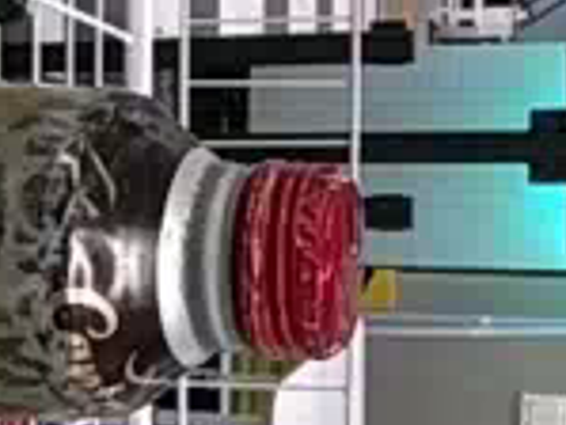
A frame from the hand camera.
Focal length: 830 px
If I'm looking through this camera, how far away is the point at 480,210? No need to be exact. Write numbers in words. one hundred ninety-nine centimetres
If I'm looking through this camera, how far away is the point at 245,206? No need to be exact. Write numbers in words. fourteen centimetres
If I'm looking through this camera, how far away is the point at 434,294? No need to be exact. Write numbers in words. two hundred centimetres
If I'm looking through this camera, how far away is the point at 461,229? No need to be exact. Write numbers in words. two hundred one centimetres
If I'm looking through this camera, how far away is the point at 560,203? No need to be exact. Write numbers in words. one hundred ninety-three centimetres
